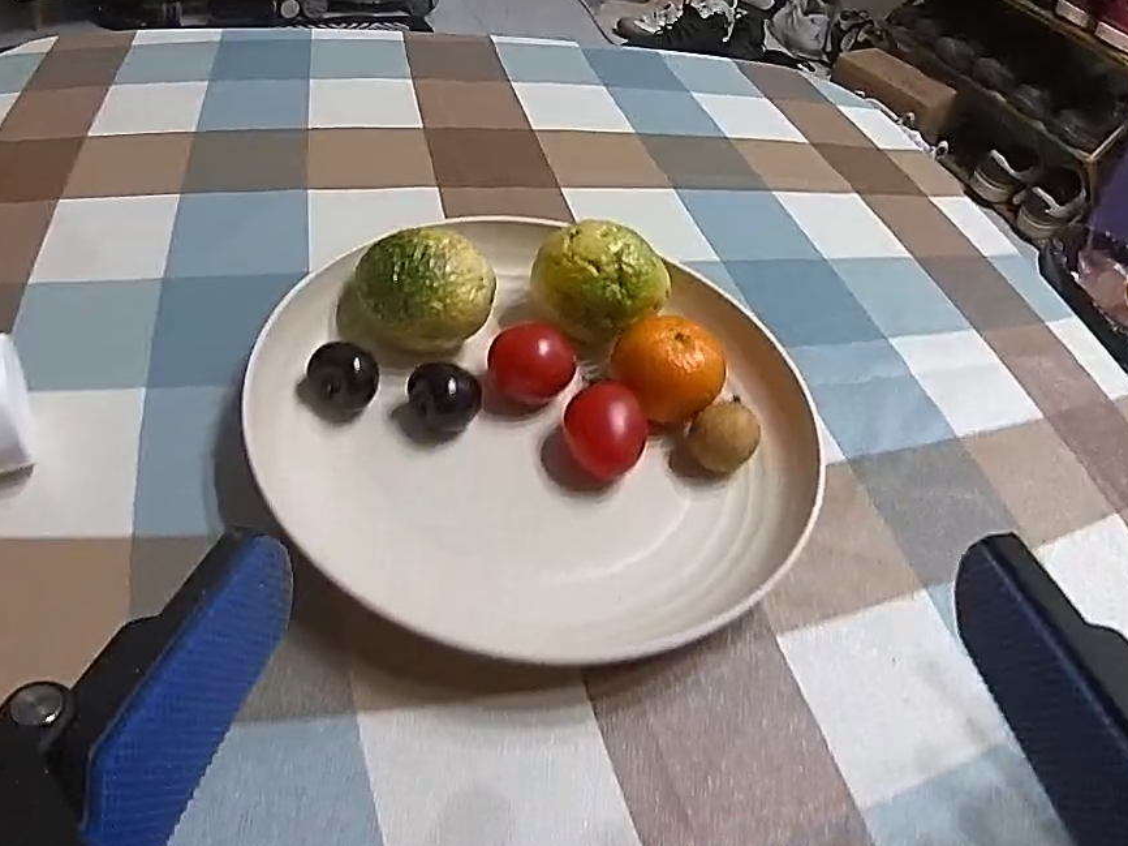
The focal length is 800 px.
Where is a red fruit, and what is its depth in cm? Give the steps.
Pixel: (603, 423)
Endpoints: (586, 388), (627, 471)
Span in the image = sqrt((627 - 586)**2 + (471 - 388)**2) = 93 px
Real span ~ 3.4 cm
Depth = focal length * real span / span in the image = 800 * 3.4 / 93 = 29.2 cm
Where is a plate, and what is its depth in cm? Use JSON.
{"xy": [473, 541], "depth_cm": 26.8}
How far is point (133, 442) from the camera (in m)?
0.264
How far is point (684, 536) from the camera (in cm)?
29.1
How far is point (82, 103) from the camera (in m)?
0.428
